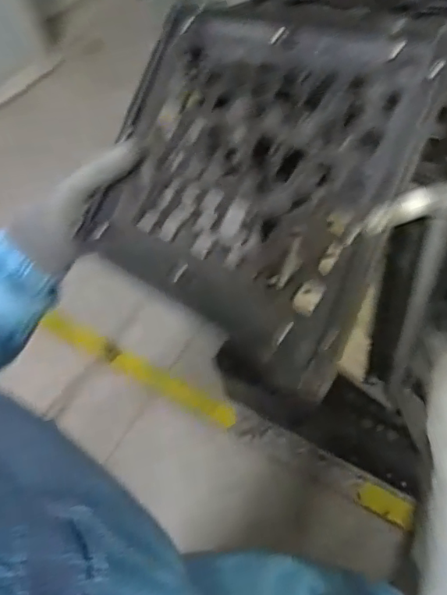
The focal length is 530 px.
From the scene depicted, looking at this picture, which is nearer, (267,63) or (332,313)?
(332,313)

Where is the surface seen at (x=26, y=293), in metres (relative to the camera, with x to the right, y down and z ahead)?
(-0.157, -0.007, 0.464)

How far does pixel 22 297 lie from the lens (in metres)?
0.461

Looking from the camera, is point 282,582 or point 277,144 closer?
point 277,144

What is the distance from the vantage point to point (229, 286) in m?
0.375

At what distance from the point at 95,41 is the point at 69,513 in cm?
201.7

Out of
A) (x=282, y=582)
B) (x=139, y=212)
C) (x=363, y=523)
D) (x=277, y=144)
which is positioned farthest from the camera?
(x=363, y=523)

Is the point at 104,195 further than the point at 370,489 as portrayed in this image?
No

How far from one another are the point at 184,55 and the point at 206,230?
162 mm

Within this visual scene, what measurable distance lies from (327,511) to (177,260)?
0.830m

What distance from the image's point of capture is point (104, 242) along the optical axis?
45.6 centimetres

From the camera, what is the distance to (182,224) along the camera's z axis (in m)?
0.412

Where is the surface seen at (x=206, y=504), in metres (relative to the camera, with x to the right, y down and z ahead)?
(-0.025, 0.400, 1.152)

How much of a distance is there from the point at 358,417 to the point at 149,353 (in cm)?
48.0

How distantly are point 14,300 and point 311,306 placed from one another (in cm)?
25.6

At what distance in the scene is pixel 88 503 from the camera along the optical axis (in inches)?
11.90

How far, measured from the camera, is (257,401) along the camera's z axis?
111.0cm

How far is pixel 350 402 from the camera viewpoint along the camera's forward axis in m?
1.058

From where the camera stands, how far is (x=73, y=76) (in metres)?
1.870

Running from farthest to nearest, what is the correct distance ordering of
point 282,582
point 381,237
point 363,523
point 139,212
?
point 363,523
point 282,582
point 139,212
point 381,237

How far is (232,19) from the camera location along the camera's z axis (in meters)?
0.402

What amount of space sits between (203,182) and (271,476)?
852mm

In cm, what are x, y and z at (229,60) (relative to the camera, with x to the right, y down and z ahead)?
(0.4, -18.9, 40.0)
